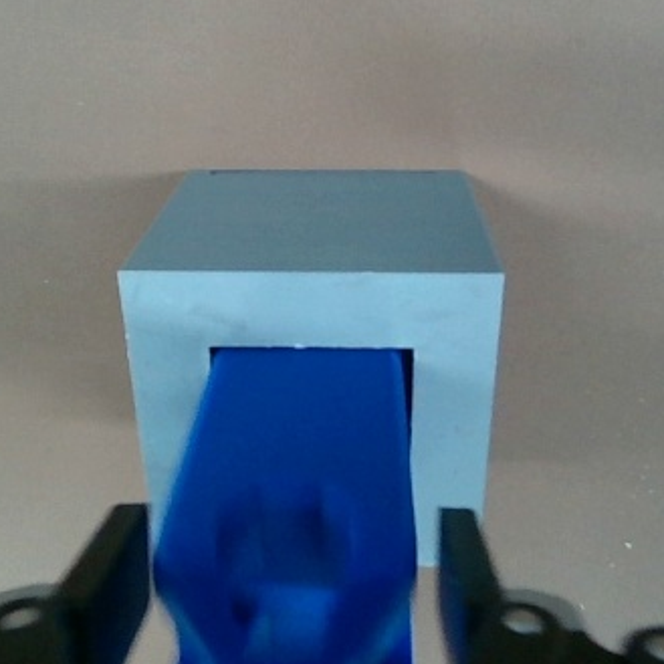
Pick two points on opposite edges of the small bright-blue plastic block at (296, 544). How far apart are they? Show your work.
Physical size ≈ 4.3 cm
Edge pixels: (158, 544), (414, 544)
Size in the image = 414 − 158 = 256 px
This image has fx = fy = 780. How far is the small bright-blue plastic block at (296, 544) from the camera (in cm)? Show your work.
Distance from the camera = focal length × physical size ÷ size in the image = 780 × 4.3 ÷ 256 = 13.1 cm
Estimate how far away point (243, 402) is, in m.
0.165
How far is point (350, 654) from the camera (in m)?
0.122
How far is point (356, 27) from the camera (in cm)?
23.2
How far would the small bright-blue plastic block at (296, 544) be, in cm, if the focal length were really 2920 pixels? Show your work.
Distance from the camera = focal length × physical size ÷ size in the image = 2920 × 4.3 ÷ 256 = 49.0 cm
